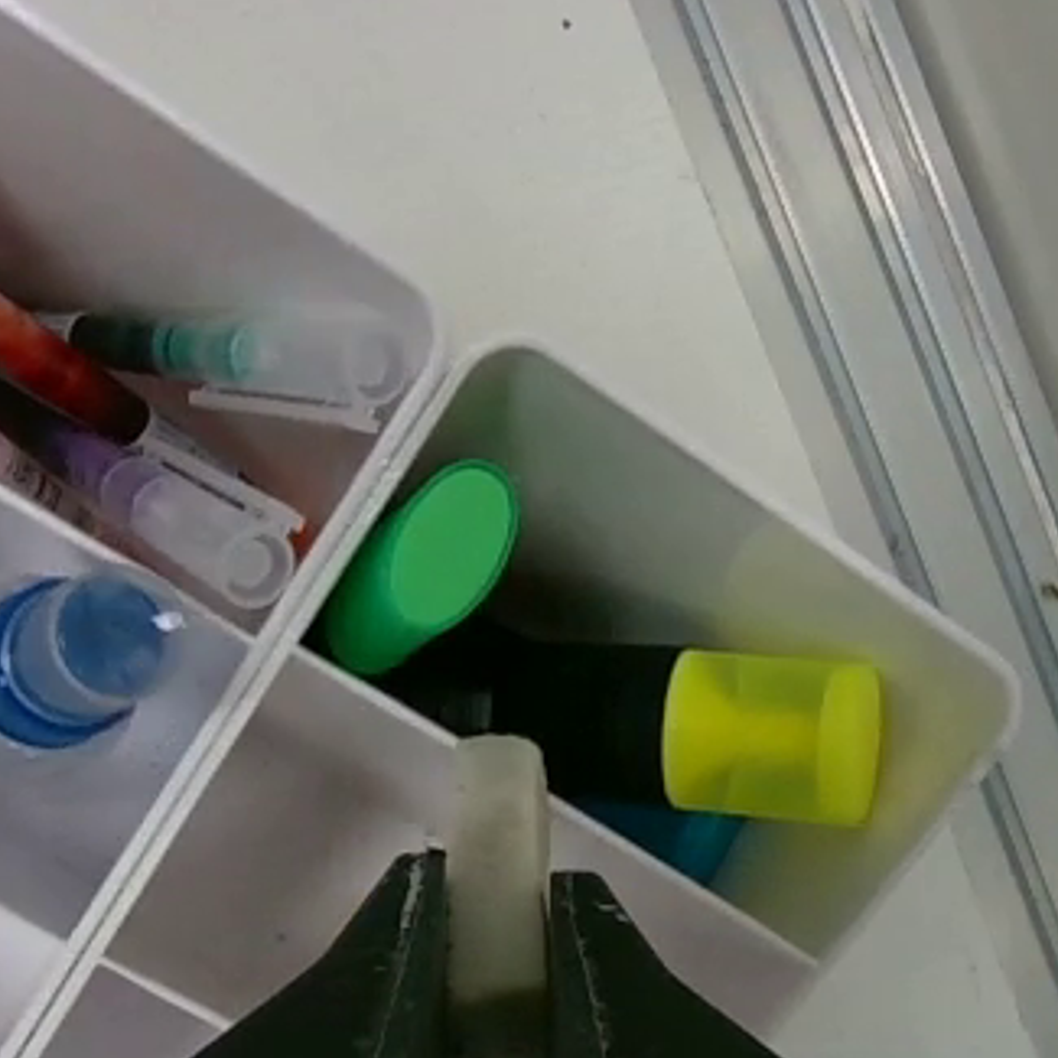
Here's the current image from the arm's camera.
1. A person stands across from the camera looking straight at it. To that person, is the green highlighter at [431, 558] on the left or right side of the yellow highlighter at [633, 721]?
Right
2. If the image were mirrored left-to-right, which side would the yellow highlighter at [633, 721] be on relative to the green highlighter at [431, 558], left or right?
Left
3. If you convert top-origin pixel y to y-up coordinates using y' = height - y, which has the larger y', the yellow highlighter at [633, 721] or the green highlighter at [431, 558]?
The green highlighter
